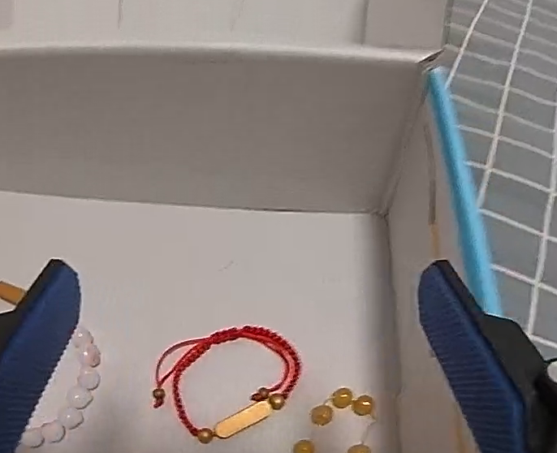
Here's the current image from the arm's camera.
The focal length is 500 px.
real distance the surface at [390, 66] to the surface at [377, 200] (millimetres) ... 99
the surface at [495, 195] depth from viewpoint (millimetres) ... 316
distance from camera to the surface at [45, 249] (millimetres) ... 286
